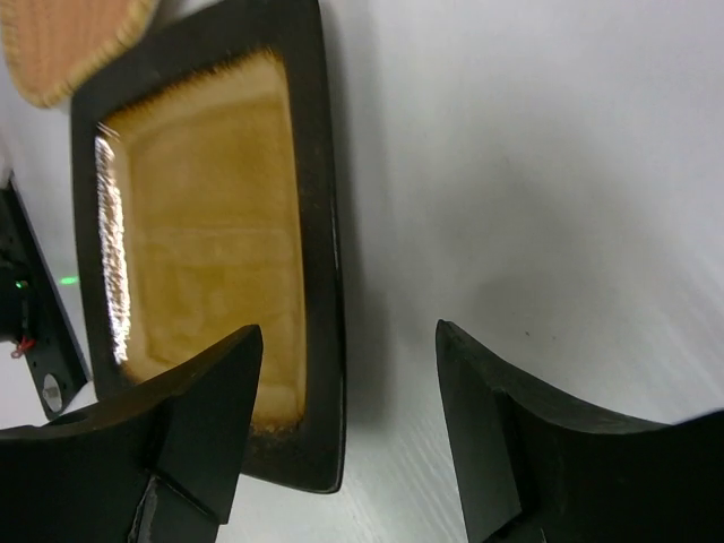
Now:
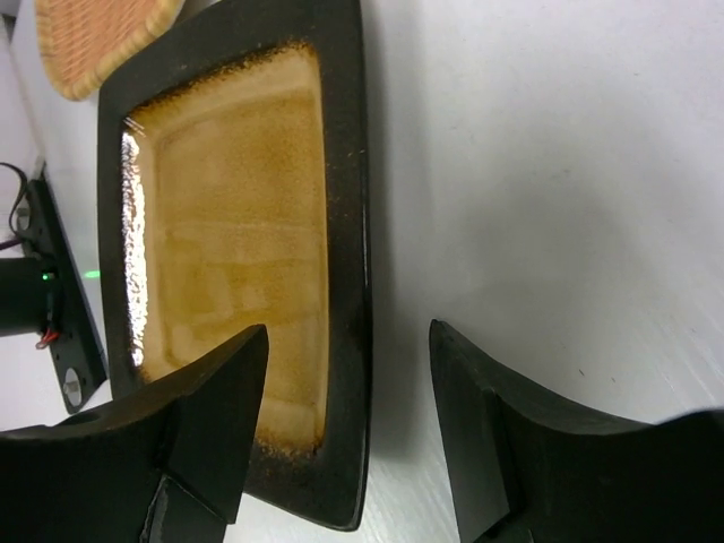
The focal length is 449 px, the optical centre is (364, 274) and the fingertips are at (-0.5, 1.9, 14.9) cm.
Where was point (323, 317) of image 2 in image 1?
[299, 306]
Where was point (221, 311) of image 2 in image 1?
[201, 308]
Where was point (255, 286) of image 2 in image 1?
[233, 281]
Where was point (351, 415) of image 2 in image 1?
[329, 392]
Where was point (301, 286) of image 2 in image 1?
[277, 277]
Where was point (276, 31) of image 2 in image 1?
[244, 39]
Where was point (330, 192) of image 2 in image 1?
[301, 187]
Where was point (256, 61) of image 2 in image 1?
[225, 67]
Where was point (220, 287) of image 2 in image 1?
[199, 284]
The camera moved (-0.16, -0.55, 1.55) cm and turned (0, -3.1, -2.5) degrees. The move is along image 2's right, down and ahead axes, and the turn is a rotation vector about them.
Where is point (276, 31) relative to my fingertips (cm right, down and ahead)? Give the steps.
In image 1: (244, 39)
Lens distortion: small
Without the rotation = (244, 39) rotated by (0, 3.1, 2.5) degrees = (280, 37)
Parallax in y = 37 - 31 = 6 px, too small to triangulate
Depth by eye ≈ 16.1 cm
Right of the camera ≈ -3.2 cm
Down from the camera ≈ -8.9 cm
Offset = (right, down, depth) - fingertips = (-3.2, -8.9, 16.1) - (-0.5, 1.9, 14.9) = (-2.7, -10.8, 1.2) cm
If I closed now, would that point be between the fingertips? no
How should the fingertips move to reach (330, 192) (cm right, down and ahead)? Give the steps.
In image 1: (301, 187)
Lens distortion: small
Without the rotation = (301, 187) rotated by (0, 3.1, 2.5) degrees = (329, 185)
Parallax in y = 185 - 192 = -7 px, too small to triangulate
Depth by eye ≈ 15.2 cm
Right of the camera = (x - centre x) * depth / focal length = (330 - 364) * 15.2 / 449 = -1.2 cm
Down from the camera = (y - centre y) * depth / focal length = (192 - 274) * 15.2 / 449 = -2.8 cm
Offset = (right, down, depth) - fingertips = (-1.2, -2.8, 15.2) - (-0.5, 1.9, 14.9) = (-0.7, -4.7, 0.3) cm
If I closed now, would that point be between the fingertips? no
